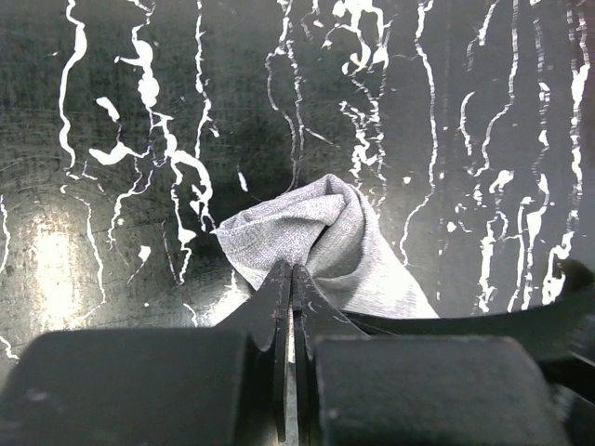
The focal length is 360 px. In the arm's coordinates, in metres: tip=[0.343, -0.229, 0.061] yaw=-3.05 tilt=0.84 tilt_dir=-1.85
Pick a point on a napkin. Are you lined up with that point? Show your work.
Napkin: pixel (321, 232)
Where the gripper would land if lowered straight down: (260, 253)
Offset right in the image ≈ 0.019 m
Offset up in the image ≈ 0.014 m
Image right, in the arm's axes = (cos(yaw), sin(yaw)) = (cos(-3.05), sin(-3.05)) = (-0.996, -0.091)
Image up, in the arm's axes = (-sin(yaw), cos(yaw)) = (0.091, -0.996)
Move = offset right · image right + offset up · image up = 0.019 · (-0.996, -0.091) + 0.014 · (0.091, -0.996) = (-0.018, -0.016) m
New position = tip + move = (0.343, -0.229) + (-0.018, -0.016) = (0.325, -0.245) m
Length of the move = √((-0.018)² + (-0.016)²) = 0.024 m
Lined up (within 0.02 m)? 0.024 ≥ 0.02, so no
